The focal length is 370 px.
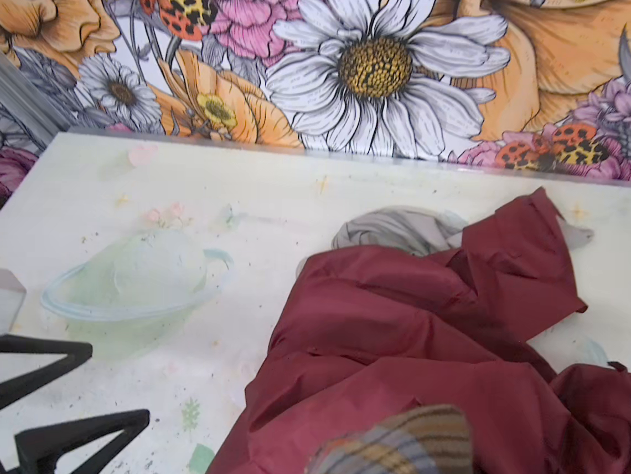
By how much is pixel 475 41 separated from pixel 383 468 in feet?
1.570

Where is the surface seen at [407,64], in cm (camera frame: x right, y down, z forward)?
(12.3, -20.5, 49.3)

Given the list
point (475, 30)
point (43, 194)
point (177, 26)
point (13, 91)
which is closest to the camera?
point (475, 30)

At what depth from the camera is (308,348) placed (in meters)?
0.369

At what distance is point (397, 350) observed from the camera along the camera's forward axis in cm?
34.8

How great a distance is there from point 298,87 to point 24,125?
541mm

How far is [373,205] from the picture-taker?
55.7 cm

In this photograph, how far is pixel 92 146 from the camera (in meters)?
0.772

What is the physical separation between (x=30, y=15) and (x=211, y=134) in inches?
10.21

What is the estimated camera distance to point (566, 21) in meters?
0.384

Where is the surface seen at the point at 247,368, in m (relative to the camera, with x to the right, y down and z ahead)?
(-0.081, 0.155, 0.472)

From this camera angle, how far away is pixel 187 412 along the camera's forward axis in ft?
1.517

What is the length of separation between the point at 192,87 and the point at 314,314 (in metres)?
0.435

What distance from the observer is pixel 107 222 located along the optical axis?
662mm

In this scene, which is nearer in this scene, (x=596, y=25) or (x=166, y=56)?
(x=596, y=25)

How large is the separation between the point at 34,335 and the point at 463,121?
653mm

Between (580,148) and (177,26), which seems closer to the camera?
(580,148)

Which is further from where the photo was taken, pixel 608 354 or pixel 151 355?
pixel 151 355

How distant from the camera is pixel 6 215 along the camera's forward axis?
0.723 m

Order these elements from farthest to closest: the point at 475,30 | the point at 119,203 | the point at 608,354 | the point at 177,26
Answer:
the point at 119,203 > the point at 177,26 > the point at 475,30 > the point at 608,354

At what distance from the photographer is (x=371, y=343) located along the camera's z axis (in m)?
0.361

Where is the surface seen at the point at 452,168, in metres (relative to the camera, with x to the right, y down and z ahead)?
(0.215, -0.098, 0.562)

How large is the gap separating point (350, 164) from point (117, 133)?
1.477 ft
